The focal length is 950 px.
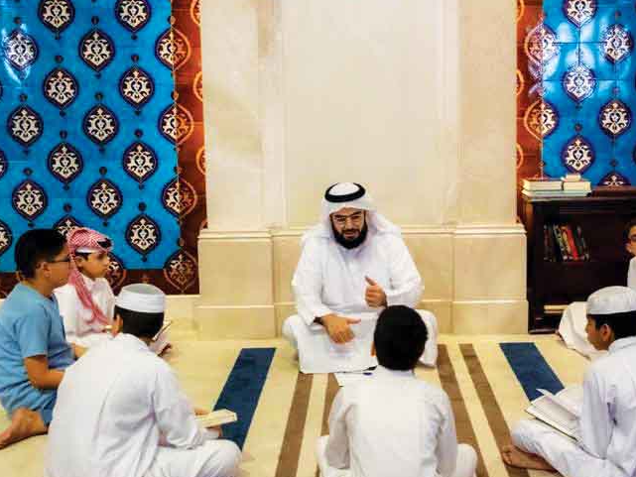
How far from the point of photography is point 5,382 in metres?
4.47

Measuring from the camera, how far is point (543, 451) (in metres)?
3.89

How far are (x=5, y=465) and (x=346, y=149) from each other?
115 inches

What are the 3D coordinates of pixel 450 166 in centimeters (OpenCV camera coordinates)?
(86, -47, 612)

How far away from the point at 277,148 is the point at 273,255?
0.70m

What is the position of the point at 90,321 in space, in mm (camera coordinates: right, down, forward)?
(-1283, 472, 5419)

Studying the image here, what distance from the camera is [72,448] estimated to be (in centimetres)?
353

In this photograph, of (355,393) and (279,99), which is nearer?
(355,393)

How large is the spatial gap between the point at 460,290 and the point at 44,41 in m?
3.20

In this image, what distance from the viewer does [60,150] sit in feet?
21.3

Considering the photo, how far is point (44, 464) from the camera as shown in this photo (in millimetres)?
4042

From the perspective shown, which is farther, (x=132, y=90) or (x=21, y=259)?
(x=132, y=90)

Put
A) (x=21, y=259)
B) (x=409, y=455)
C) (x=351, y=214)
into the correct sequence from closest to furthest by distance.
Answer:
(x=409, y=455), (x=21, y=259), (x=351, y=214)

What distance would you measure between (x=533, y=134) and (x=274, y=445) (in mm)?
3085

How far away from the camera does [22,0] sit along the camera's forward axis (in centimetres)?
634

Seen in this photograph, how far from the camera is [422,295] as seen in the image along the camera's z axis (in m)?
6.13

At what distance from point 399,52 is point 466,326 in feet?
6.00

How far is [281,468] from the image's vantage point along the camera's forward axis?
13.4 ft

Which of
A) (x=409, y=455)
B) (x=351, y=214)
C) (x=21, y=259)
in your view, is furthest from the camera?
(x=351, y=214)

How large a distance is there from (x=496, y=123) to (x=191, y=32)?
210 cm

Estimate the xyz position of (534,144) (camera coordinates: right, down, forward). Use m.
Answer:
(1.47, -0.64, 6.38)

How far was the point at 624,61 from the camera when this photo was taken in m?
6.27
